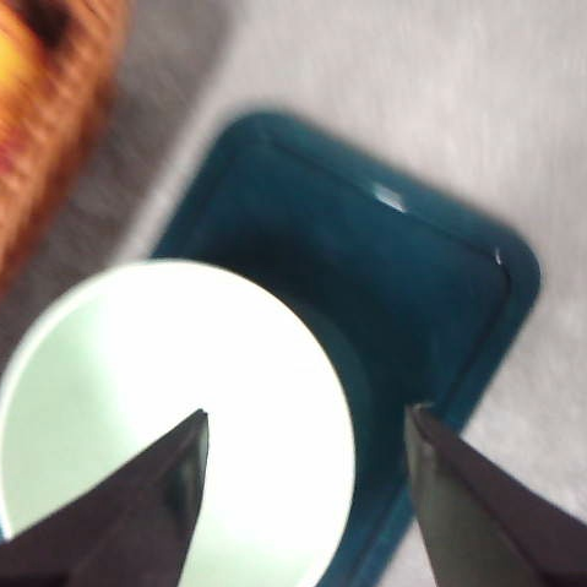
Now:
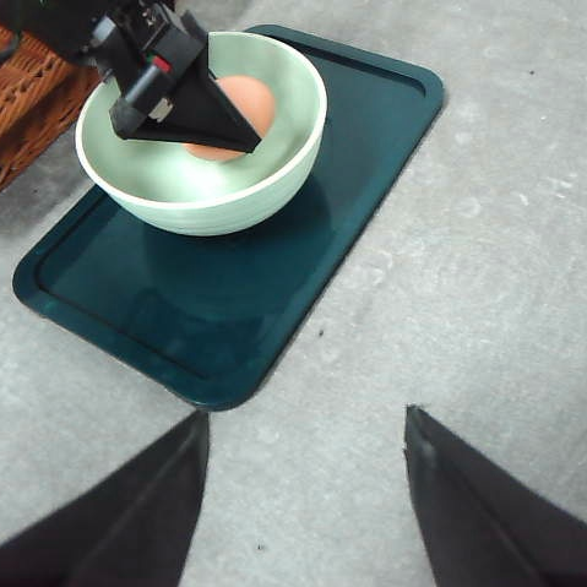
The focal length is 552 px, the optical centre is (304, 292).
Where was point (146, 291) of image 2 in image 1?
out of view
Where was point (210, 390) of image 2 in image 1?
out of view
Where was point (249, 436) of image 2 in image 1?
out of view
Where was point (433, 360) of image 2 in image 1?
out of view
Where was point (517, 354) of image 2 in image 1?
out of view
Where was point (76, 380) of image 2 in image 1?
out of view
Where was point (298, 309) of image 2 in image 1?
out of view
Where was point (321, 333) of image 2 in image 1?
out of view
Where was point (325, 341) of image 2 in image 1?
out of view
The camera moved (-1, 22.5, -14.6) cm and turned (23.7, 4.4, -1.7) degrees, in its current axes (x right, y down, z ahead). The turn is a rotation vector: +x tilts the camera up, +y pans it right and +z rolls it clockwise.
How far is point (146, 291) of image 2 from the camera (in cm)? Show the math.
In image 1: out of view, so can't triangulate
Depth ≈ 31.1 cm
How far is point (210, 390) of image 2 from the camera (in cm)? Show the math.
In image 1: out of view, so can't triangulate
Depth ≈ 27.4 cm
